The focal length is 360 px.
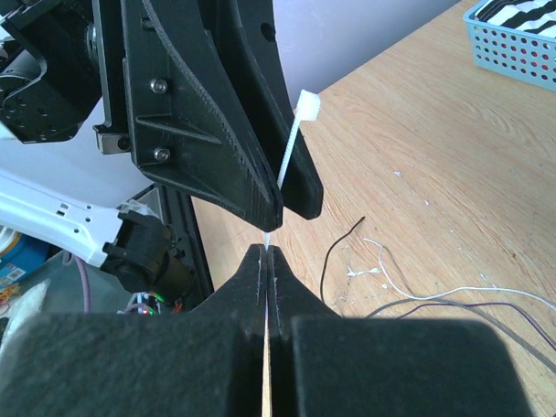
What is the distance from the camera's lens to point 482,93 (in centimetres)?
52.2

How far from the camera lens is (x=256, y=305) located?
84 mm

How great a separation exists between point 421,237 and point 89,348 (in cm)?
44.1

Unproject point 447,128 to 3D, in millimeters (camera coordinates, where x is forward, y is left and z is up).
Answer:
(513, -243, 115)

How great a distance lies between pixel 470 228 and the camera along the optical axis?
1.344ft

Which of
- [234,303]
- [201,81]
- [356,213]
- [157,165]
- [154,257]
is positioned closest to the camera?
[234,303]

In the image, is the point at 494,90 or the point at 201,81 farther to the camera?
the point at 494,90

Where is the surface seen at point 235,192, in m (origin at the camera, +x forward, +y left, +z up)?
(0.129, 0.015, 0.006)

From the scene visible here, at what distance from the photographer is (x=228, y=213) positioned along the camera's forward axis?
2.019 feet

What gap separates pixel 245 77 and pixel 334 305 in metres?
0.342

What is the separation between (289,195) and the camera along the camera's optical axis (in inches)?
5.26

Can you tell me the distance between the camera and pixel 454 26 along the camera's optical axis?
64.4 centimetres

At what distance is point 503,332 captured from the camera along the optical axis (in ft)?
1.097

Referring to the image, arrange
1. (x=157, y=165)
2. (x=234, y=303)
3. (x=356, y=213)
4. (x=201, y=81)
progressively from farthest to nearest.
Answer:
(x=356, y=213)
(x=157, y=165)
(x=201, y=81)
(x=234, y=303)

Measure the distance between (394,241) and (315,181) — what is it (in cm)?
34.4

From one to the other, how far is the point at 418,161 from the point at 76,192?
65.7cm

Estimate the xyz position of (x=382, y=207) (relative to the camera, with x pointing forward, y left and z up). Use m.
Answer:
(0.482, -0.140, 0.002)

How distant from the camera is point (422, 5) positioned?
722mm

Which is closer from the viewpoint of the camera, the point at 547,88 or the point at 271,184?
the point at 271,184

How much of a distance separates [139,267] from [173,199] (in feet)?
0.864

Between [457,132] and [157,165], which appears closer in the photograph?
[157,165]

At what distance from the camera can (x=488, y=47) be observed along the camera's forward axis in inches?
19.89

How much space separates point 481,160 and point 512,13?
206 mm
